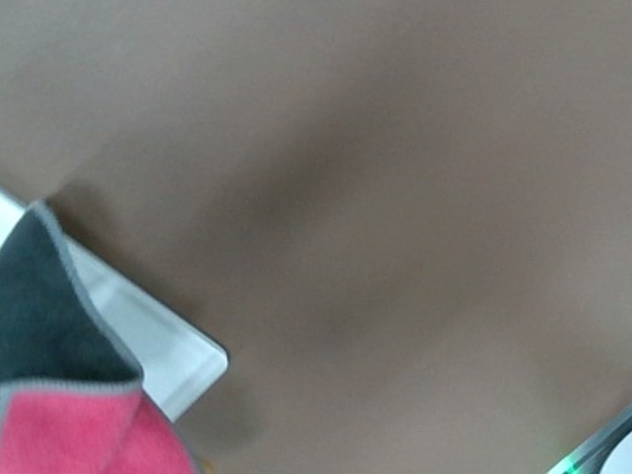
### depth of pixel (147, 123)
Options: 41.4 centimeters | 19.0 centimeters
41.4 centimeters

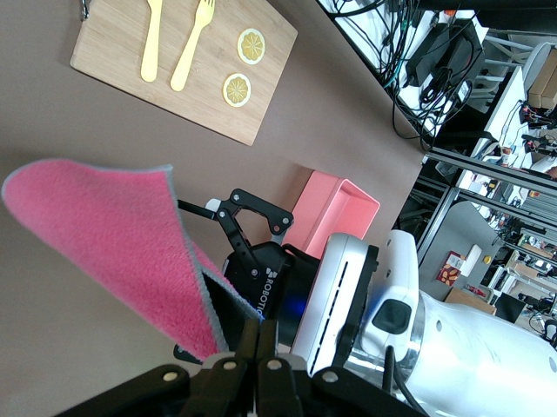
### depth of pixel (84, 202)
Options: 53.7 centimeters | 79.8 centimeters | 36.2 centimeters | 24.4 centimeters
24.4 centimeters

